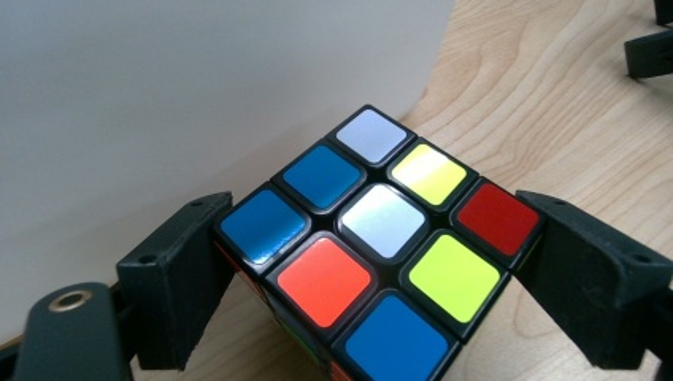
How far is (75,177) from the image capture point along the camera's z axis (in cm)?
8.2

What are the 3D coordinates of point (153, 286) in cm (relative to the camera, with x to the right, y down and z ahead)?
(-3.4, 1.8, 6.3)

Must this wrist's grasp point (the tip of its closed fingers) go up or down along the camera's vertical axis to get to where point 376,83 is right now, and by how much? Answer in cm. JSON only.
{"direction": "up", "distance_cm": 4.9}

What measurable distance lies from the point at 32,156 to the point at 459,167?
0.10m

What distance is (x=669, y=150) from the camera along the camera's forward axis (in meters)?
0.18

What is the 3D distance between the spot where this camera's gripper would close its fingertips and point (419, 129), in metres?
0.09

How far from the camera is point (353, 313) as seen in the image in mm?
67

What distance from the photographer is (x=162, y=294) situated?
0.209 feet

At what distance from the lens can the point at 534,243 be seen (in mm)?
76

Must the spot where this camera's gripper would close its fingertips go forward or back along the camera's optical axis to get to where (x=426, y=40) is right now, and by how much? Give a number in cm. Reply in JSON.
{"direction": "forward", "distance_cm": 2.4}

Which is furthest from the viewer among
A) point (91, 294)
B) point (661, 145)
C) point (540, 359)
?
point (661, 145)

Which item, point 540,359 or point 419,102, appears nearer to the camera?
point 540,359

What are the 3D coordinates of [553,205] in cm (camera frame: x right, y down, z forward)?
(5.3, 0.4, 8.2)

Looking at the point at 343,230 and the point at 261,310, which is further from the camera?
the point at 261,310

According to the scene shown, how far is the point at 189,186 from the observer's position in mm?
109

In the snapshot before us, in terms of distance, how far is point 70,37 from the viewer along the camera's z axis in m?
0.06

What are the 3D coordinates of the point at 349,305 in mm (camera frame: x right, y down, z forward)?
(3, 23, 67)

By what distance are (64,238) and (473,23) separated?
0.27 meters

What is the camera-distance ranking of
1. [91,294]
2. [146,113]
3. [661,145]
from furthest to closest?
[661,145]
[146,113]
[91,294]

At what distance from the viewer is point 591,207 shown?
0.532 ft

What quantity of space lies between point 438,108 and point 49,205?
178 millimetres

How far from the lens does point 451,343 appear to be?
0.06 metres

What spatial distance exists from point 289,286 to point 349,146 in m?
0.04

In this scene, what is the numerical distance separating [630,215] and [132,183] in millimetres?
207

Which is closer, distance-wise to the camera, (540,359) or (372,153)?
(372,153)

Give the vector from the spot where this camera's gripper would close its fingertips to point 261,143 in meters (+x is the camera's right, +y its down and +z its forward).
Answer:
(-0.036, -0.022, 0.004)

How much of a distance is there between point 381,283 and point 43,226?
3.40 inches
